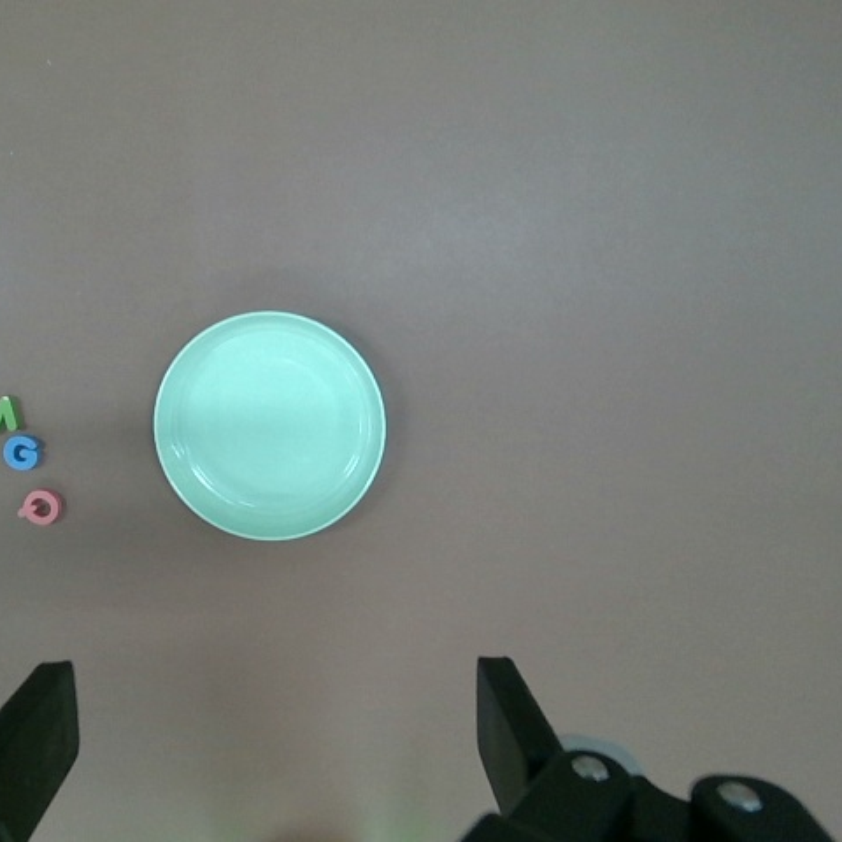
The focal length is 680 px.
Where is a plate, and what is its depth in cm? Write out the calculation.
Pixel: (269, 411)
Edge pixels: (155, 426), (385, 426)
Span in pixels = 385 - 155 = 230 px
Physical span ≈ 19.7 cm
Distance = focal length * physical span / span in pixels = 680 * 19.7 / 230 = 58.2 cm
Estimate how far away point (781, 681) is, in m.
0.626
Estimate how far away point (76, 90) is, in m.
0.567
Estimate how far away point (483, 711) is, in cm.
14.7
